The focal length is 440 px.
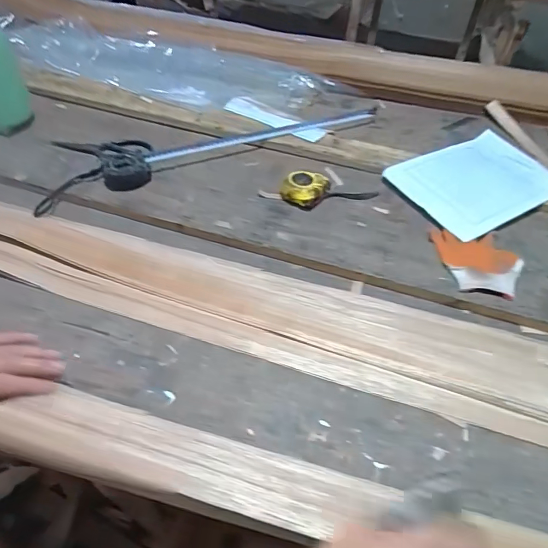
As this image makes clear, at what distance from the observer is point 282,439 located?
0.49 meters

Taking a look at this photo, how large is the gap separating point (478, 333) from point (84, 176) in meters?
0.68

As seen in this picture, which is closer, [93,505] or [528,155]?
[528,155]

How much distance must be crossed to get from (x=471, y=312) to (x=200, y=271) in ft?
1.30

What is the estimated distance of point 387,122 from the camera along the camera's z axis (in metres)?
1.03

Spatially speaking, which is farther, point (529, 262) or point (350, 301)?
point (529, 262)

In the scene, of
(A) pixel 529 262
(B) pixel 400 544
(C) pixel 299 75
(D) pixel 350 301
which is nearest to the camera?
(B) pixel 400 544

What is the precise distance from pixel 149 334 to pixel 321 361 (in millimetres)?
230

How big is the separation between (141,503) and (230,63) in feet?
3.65

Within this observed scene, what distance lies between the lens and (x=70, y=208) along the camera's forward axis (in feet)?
2.50

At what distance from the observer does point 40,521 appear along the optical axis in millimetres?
1112

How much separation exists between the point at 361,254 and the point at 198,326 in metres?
0.27

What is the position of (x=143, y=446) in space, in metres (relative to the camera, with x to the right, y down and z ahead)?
(-0.135, 0.177, 0.450)

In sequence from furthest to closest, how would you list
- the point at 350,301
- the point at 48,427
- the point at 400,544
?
1. the point at 350,301
2. the point at 48,427
3. the point at 400,544

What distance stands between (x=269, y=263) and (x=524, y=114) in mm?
780

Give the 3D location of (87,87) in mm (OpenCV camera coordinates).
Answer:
(-436, -436, 1019)

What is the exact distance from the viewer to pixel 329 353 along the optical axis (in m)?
0.56

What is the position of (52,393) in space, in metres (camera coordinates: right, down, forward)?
(-0.246, 0.133, 0.485)

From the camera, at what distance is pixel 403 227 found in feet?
2.42

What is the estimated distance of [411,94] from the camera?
3.491 feet

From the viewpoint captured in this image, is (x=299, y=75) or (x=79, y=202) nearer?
(x=79, y=202)

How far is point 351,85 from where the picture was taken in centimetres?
108.4

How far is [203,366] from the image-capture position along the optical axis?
552mm
